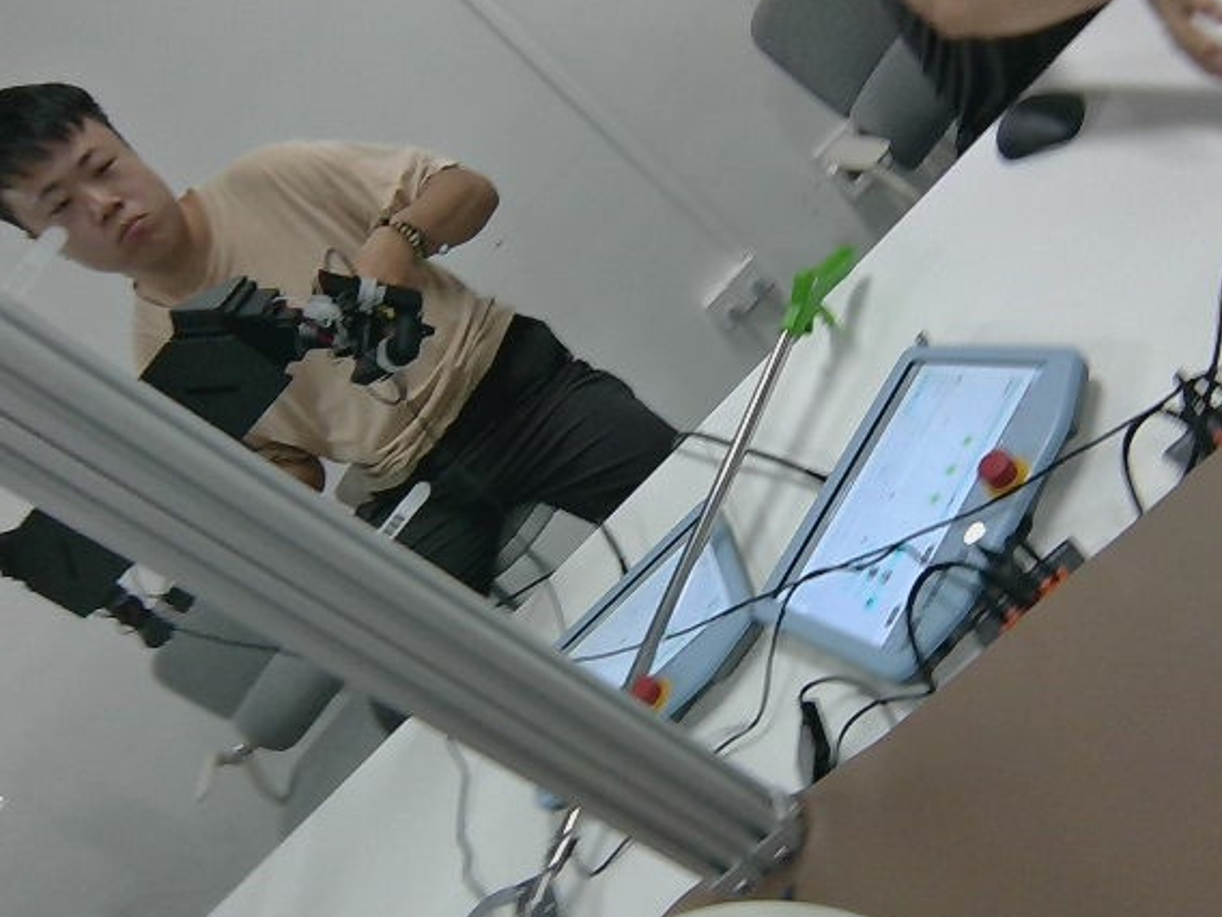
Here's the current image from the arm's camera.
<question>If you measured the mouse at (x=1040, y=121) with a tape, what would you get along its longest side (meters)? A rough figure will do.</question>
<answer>about 0.10 meters</answer>
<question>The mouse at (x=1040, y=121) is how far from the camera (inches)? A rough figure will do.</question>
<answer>about 41 inches</answer>
